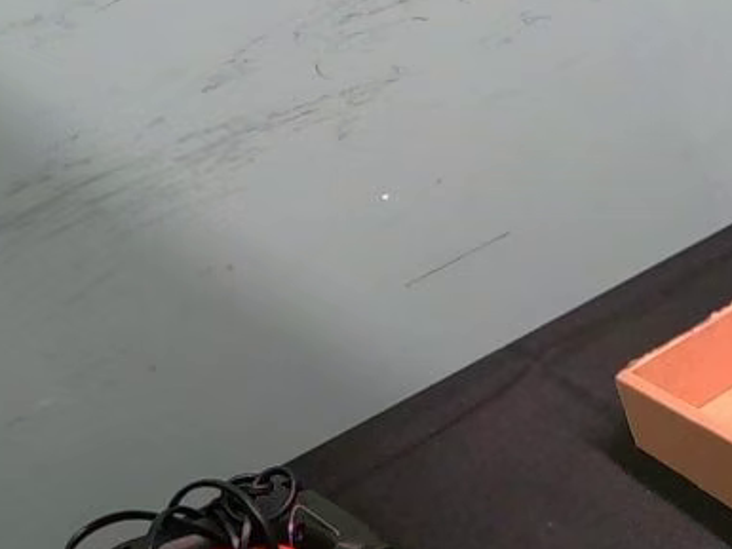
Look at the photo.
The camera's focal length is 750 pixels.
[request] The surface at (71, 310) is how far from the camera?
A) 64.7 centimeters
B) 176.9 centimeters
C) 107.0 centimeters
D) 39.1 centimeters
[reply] A
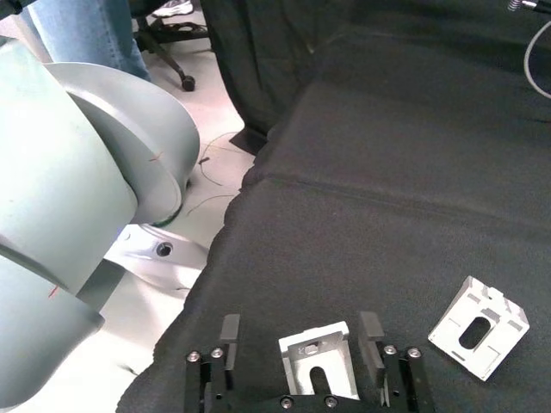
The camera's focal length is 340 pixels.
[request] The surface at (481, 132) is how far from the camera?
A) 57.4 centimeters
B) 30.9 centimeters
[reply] B
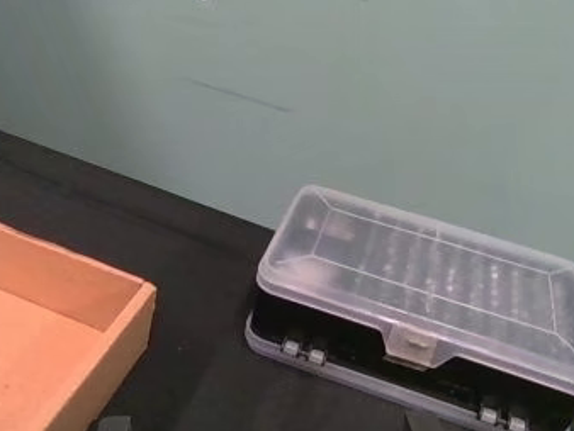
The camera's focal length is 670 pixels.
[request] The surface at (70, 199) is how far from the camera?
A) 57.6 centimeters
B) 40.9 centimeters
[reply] B
